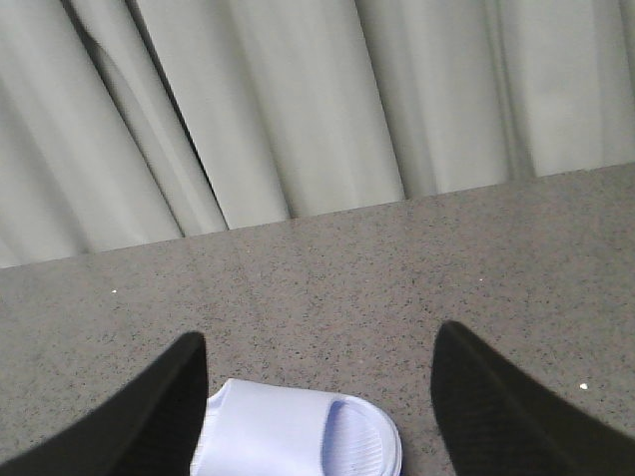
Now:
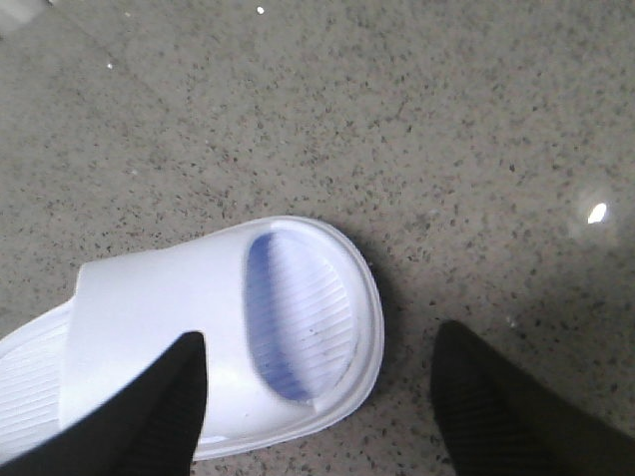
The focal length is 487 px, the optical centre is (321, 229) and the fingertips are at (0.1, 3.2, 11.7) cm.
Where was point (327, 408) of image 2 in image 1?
out of view
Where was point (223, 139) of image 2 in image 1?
[322, 344]
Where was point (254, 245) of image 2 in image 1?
[333, 404]
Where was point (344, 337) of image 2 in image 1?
[373, 473]
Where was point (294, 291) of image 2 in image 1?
[347, 443]
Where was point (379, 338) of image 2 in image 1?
out of view
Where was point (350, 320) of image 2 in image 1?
[380, 464]
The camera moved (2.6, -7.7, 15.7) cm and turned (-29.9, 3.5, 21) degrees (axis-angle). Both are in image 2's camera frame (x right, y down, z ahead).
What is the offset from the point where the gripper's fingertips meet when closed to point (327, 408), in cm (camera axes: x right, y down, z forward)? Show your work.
Same point in image 1: out of view, so can't triangulate
Depth by eye ≈ 18.1 cm
Right of the camera = (x − centre x) × depth / focal length = (327 − 321) × 18.1 / 487 = 0.2 cm
Down from the camera = (y − centre y) × depth / focal length = (408 − 229) × 18.1 / 487 = 6.7 cm
Offset = (right, down, depth) − fingertips = (0.2, 6.7, 18.1) − (0.1, 3.2, 11.7) = (0.1, 3.5, 6.4) cm
Between the fingers? no
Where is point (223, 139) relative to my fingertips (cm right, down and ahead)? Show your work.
Same point in image 1: (322, 344)
Lens distortion: small
Corrected for the turn = (322, 344) rotated by (29.9, -3.5, -21) degrees = (286, 87)
Disparity in x = 286 − 223 = 63 px
Pixels from centre = 286 − 321 = -35 px
Depth = (focal length × move right − pixels from centre × move ahead) / disparity = (487 × 2.6 − (-35) × 15.7) / 63 = (1266.2 − (-549.5)) / 63 = 1815.7 / 63 = 28.8 cm
Right of the camera = (x − centre x) × depth / focal length = (223 − 321) × 28.8 / 487 = -5.8 cm
Down from the camera = (y − centre y) × depth / focal length = (139 − 229) × 28.8 / 487 = -5.3 cm
Offset = (right, down, depth) − fingertips = (-5.8, -5.3, 28.8) − (0.1, 3.2, 11.7) = (-5.9, -8.5, 17.1) cm
Between the fingers? no
